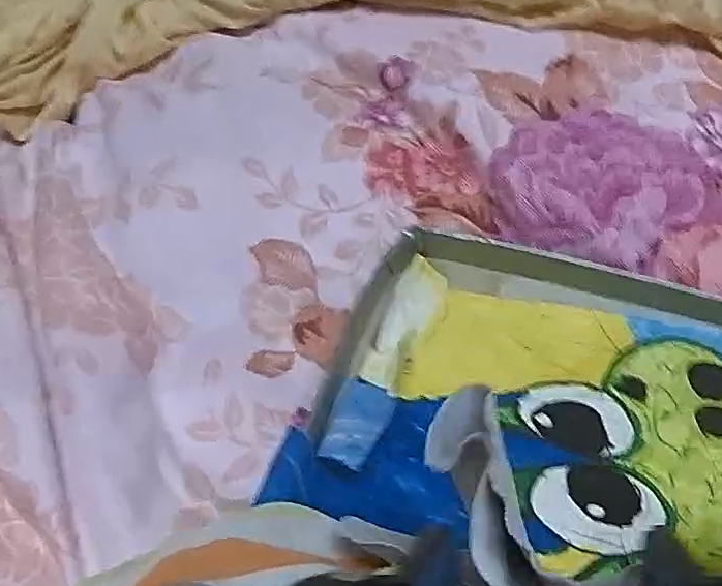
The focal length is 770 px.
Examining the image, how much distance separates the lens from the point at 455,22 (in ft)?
1.42

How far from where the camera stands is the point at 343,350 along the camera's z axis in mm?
300

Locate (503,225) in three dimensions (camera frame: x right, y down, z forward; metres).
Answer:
(0.071, -0.034, 0.384)

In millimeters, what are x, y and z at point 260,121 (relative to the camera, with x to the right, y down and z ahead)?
(-56, -90, 402)

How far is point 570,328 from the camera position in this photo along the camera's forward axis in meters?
0.35

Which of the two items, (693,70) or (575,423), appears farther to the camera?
(693,70)

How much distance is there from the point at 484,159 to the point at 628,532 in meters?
0.20

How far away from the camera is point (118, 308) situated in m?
0.34

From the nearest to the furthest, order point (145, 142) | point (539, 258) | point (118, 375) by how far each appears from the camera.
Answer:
point (118, 375), point (539, 258), point (145, 142)

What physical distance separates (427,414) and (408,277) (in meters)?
0.07

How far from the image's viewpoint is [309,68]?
0.42m

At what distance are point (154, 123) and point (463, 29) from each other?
0.18 meters

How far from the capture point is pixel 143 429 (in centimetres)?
30.1

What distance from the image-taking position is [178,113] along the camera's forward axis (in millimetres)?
413

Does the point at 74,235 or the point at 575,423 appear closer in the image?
the point at 575,423

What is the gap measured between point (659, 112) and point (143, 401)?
30.5cm

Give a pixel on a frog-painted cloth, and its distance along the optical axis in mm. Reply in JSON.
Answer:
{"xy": [666, 474], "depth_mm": 293}

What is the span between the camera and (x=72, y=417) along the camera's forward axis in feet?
0.95
